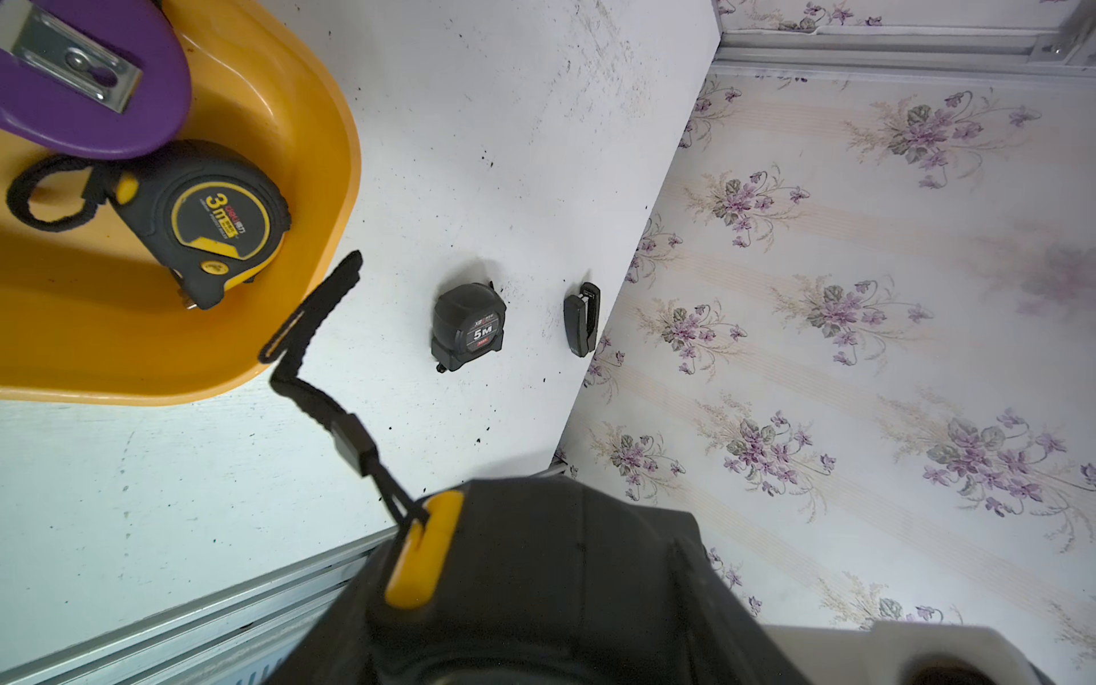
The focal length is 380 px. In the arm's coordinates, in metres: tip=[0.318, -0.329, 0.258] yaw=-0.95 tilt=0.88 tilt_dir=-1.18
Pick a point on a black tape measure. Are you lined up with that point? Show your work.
Black tape measure: at (200, 203)
Going straight down, the gripper lands at: (241, 274)
Offset right in the picture ≈ -0.003 m
Offset up in the picture ≈ 0.037 m
Picture right, in the arm's axes = (cos(yaw), sin(yaw)) = (cos(-0.95), sin(-0.95)) = (0.582, -0.813)
Picture up, in the arm's axes = (-sin(yaw), cos(yaw)) = (0.813, 0.582)
Move = offset right · picture right + offset up · picture up = -0.003 · (0.582, -0.813) + 0.037 · (0.813, 0.582) = (0.028, 0.024) m
Goal = tip + move = (0.318, -0.329) + (0.028, 0.024) = (0.346, -0.305) m
Distance to move = √(0.028² + 0.024²) = 0.037 m
Lined up (within 0.02 m)? 0.037 ≥ 0.02, so no
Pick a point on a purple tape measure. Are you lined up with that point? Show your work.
Purple tape measure: at (93, 60)
Going straight down, the gripper lands at: (241, 274)
Offset right in the picture ≈ -0.013 m
Offset up in the picture ≈ 0.089 m
Picture right, in the arm's axes = (cos(yaw), sin(yaw)) = (cos(-0.95), sin(-0.95)) = (0.582, -0.813)
Picture up, in the arm's axes = (-sin(yaw), cos(yaw)) = (0.813, 0.582)
Move = offset right · picture right + offset up · picture up = -0.013 · (0.582, -0.813) + 0.089 · (0.813, 0.582) = (0.065, 0.062) m
Goal = tip + move = (0.318, -0.329) + (0.065, 0.062) = (0.383, -0.267) m
Distance to move = √(0.065² + 0.062²) = 0.090 m
Lined up (within 0.02 m)? 0.090 ≥ 0.02, so no
